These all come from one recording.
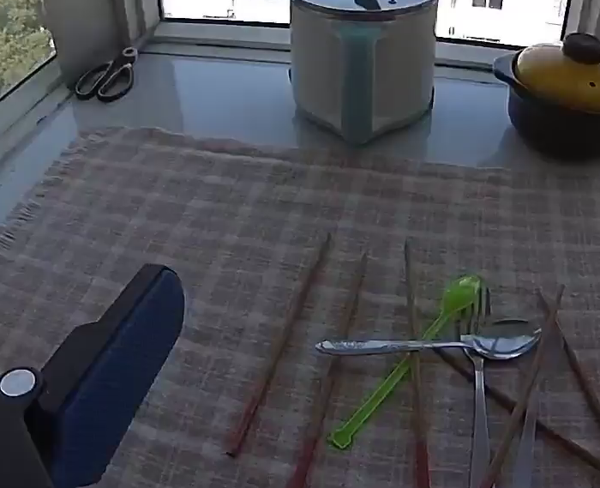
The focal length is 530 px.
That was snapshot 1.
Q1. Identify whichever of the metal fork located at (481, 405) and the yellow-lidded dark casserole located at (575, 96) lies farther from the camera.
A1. The yellow-lidded dark casserole.

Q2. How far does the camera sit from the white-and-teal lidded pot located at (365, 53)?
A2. Approximately 0.471 m.

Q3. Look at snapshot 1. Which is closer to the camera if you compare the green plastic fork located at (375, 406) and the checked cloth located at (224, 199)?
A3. The green plastic fork.

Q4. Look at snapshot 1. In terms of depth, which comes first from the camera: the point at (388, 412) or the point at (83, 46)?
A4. The point at (388, 412).

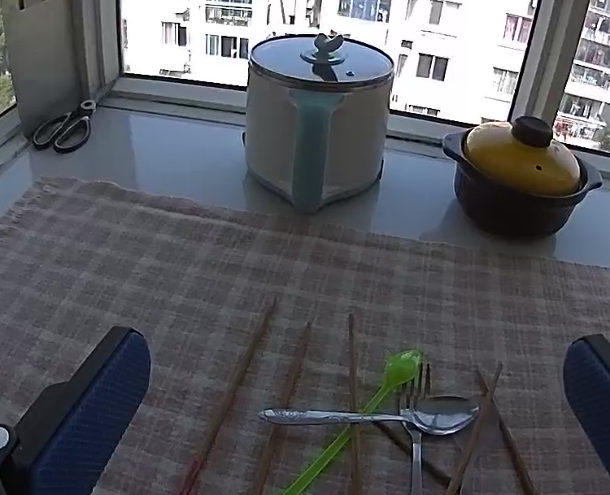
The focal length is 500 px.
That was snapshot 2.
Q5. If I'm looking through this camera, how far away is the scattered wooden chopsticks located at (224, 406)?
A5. Approximately 0.367 m.

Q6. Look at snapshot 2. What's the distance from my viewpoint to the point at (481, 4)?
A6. Approximately 0.596 m.

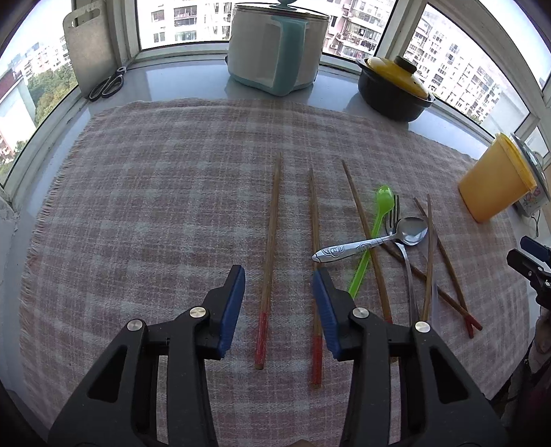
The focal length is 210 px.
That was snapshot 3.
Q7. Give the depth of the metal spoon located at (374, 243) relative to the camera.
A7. Approximately 0.191 m.

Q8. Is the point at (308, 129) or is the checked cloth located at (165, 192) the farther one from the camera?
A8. The point at (308, 129).

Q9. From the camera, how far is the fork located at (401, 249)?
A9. Approximately 0.206 m.

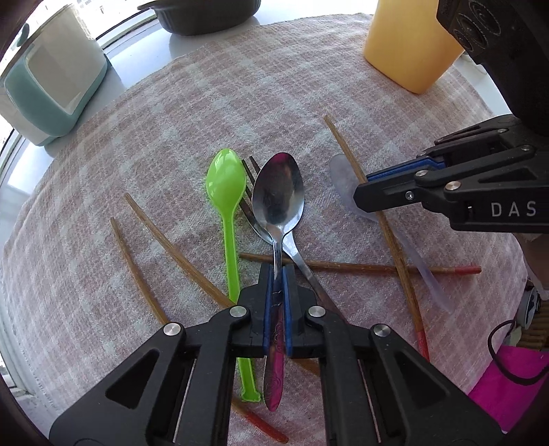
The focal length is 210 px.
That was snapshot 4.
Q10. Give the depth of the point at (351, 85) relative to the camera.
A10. Approximately 0.171 m.

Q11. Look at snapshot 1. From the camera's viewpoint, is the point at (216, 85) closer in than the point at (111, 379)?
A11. No.

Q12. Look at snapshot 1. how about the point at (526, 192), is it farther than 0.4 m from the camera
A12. Yes.

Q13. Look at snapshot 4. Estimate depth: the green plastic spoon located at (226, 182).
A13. Approximately 0.121 m.

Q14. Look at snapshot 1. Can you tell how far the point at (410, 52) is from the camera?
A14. Approximately 0.519 m.

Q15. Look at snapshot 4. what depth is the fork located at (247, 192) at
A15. Approximately 0.136 m.

